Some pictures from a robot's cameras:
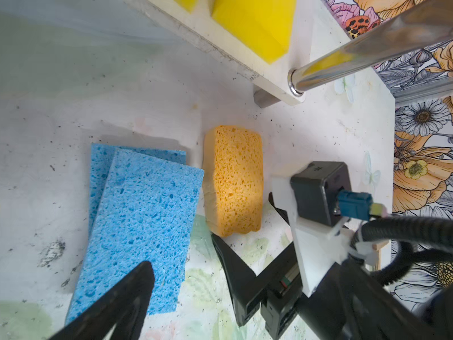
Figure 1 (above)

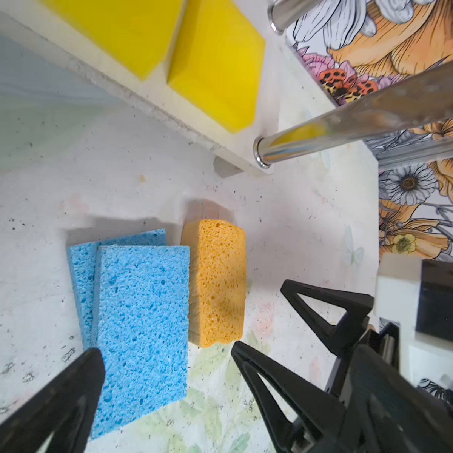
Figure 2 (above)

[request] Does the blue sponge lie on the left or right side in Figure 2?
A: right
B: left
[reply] B
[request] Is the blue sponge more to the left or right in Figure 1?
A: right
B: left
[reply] B
